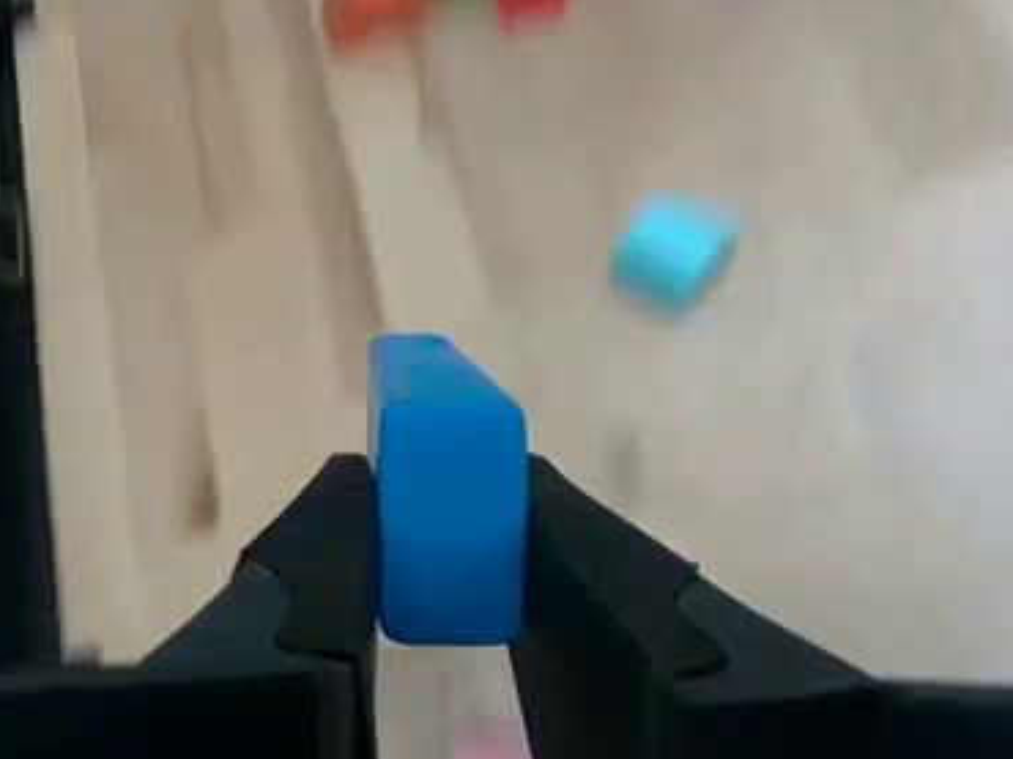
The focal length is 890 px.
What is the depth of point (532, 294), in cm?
34.1
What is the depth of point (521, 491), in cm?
8.8
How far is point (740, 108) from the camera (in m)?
0.324
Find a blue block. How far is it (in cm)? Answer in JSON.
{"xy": [450, 426], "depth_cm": 8.9}
